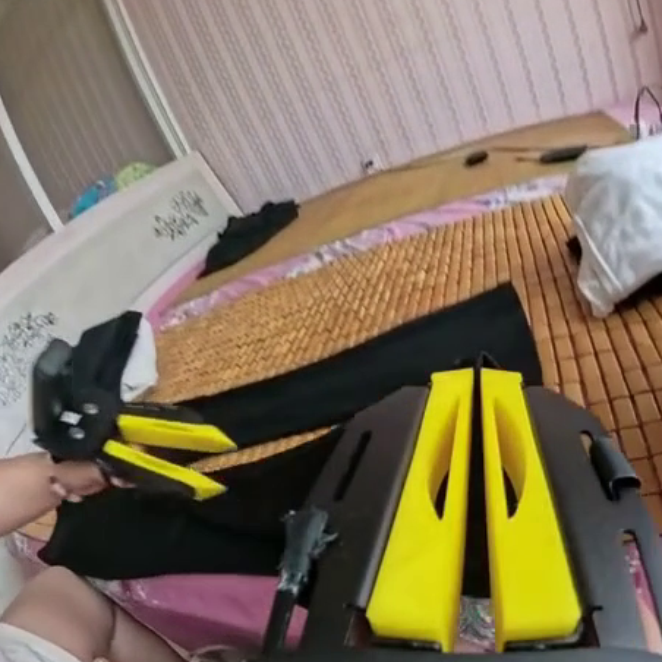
Of the two, the spot at pixel x=419, y=30 and the spot at pixel x=261, y=497, which one is farther back? -> The spot at pixel x=419, y=30 lies farther out.
Of the two, the spot at pixel x=227, y=598 and the spot at pixel x=409, y=88, which one is farther back? -> The spot at pixel x=409, y=88 lies farther out.
Please verify whether the lens is less than 3 ft from the spot at pixel x=504, y=90. -> no
how far away is the spot at pixel x=125, y=300 from the camera in this shot -> 6 ft from the camera.
Work out how far the spot at pixel x=403, y=18 is from the camera's viewpoint. -> Roughly 5 ft.
